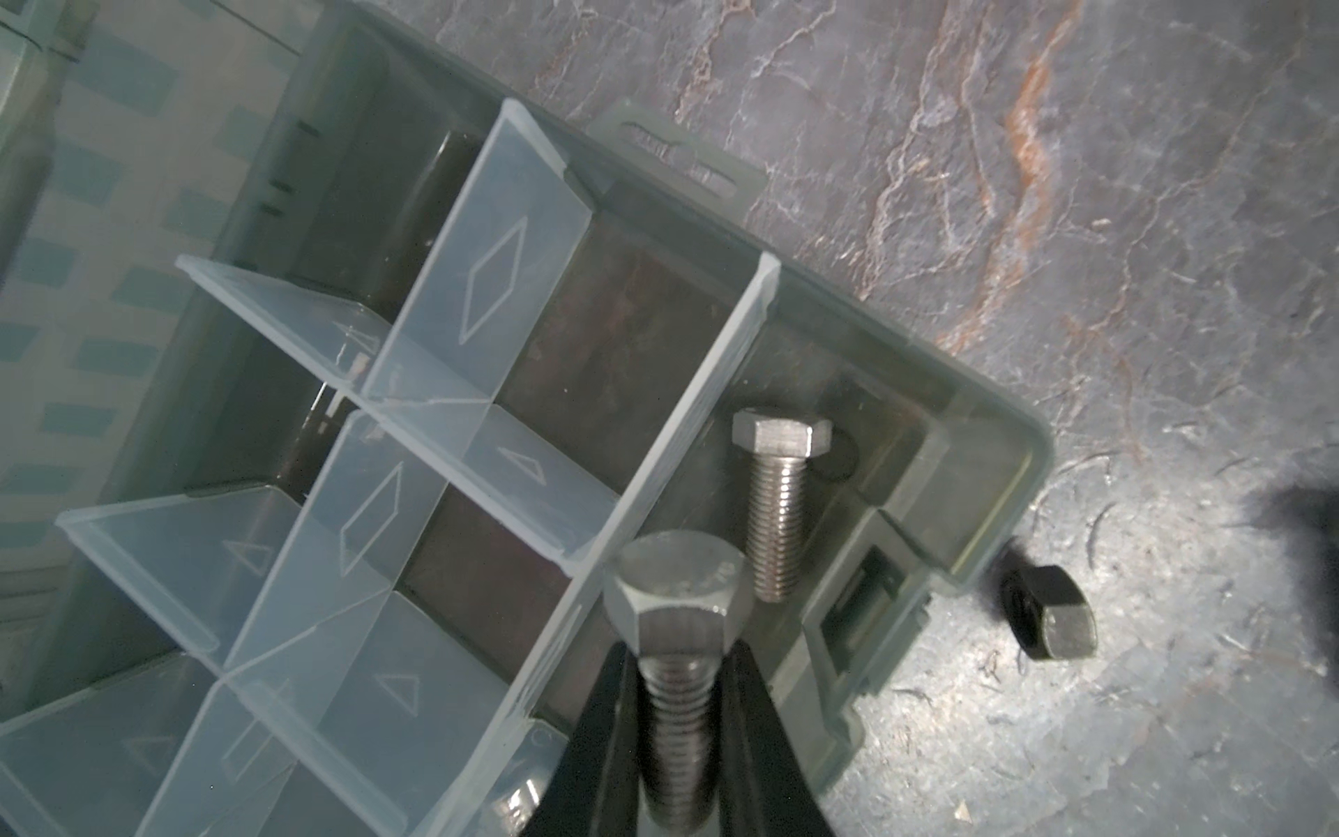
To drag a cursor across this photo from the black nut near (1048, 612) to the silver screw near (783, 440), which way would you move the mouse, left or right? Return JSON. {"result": "left"}
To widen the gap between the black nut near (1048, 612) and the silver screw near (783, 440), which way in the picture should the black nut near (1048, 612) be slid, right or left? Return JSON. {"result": "right"}
